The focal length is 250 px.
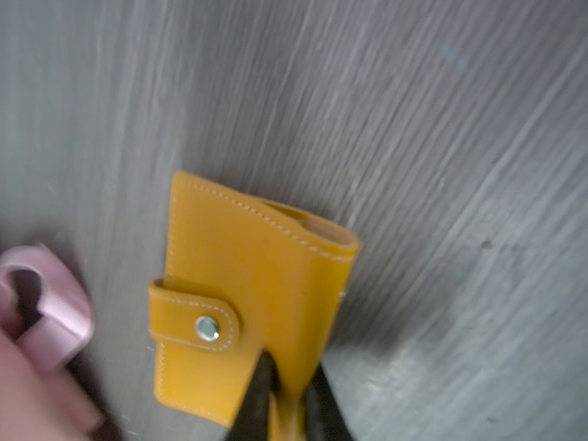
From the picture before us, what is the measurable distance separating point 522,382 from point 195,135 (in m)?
0.133

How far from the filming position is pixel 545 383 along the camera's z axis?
73 mm

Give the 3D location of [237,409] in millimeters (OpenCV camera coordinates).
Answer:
(-15, 48, 67)

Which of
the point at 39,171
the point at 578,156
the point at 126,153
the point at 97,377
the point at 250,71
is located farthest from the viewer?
the point at 97,377

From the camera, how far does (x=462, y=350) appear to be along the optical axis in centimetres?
7.9

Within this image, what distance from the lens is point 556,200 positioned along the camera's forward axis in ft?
0.211

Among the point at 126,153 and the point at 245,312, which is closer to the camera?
the point at 245,312

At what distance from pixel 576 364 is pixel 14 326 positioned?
0.257 metres

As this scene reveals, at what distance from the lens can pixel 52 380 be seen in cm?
14.1

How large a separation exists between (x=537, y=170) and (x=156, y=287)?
125 millimetres

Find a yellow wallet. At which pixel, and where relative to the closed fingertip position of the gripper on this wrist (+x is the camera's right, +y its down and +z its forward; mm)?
[253, 275], offset (-12, -34, -13)

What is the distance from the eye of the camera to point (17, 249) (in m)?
0.154

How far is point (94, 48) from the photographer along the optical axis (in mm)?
101

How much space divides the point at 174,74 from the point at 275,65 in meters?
0.041

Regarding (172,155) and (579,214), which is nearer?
(579,214)

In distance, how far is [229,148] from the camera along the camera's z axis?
0.299 ft

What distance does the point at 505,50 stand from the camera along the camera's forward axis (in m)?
0.061

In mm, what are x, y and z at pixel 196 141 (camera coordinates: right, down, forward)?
(-38, -29, 95)
